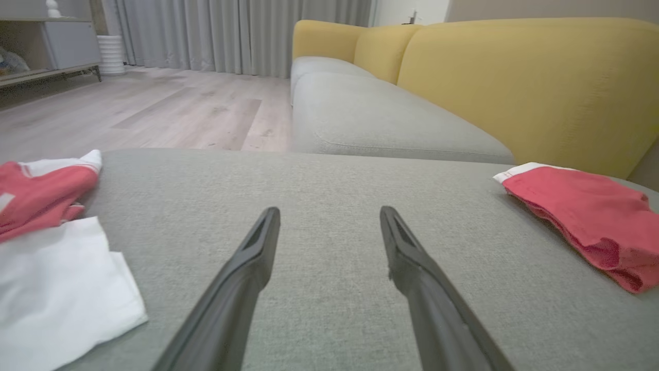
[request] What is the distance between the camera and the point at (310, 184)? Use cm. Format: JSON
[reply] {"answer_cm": 29.0}
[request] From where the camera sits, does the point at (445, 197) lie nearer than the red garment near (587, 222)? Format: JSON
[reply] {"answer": false}
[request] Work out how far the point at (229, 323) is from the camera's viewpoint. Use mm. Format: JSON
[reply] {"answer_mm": 60}
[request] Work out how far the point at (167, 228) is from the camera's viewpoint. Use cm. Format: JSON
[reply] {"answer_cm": 20.6}
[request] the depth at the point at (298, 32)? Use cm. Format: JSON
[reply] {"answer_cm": 242.0}
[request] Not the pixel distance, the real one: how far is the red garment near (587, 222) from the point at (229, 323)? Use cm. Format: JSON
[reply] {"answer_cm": 30.0}
